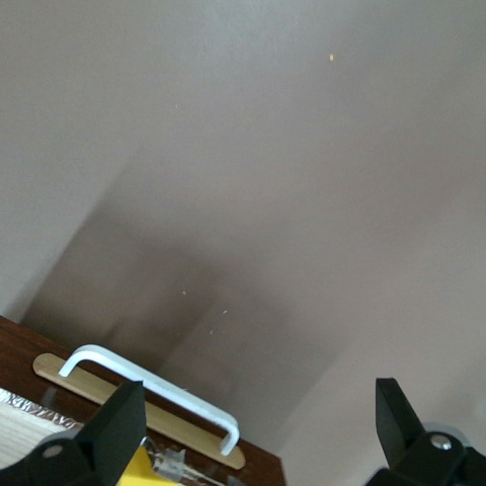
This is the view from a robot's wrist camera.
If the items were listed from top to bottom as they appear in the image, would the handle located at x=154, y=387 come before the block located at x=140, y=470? yes
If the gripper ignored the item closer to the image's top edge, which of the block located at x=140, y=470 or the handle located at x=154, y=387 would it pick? the block
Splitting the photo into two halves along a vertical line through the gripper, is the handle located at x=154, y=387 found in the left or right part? left
